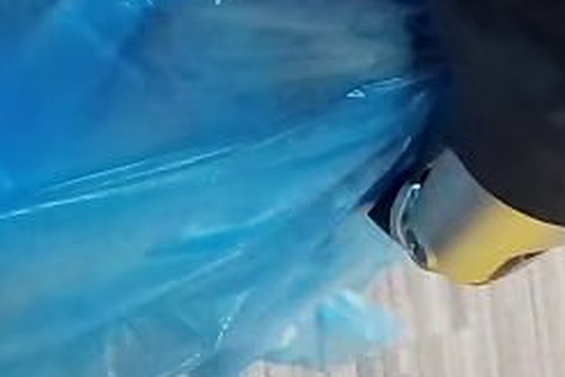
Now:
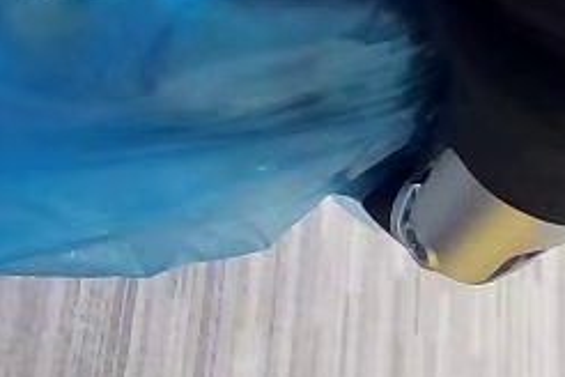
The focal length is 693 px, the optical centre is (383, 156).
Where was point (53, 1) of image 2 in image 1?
moved
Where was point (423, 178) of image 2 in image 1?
on the gripper
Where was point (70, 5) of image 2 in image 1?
moved
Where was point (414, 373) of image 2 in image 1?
hidden
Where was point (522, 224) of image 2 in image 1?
on the gripper
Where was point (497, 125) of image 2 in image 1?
on the gripper
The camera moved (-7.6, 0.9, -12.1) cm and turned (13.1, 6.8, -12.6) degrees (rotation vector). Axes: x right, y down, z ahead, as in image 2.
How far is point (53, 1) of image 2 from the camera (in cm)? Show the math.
Match in image 1: it moved, so can't triangulate
Depth by eye ≈ 9.3 cm
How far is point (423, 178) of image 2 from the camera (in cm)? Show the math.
Match in image 1: it moves with the camera, so can't triangulate
Depth by eye ≈ 10.9 cm
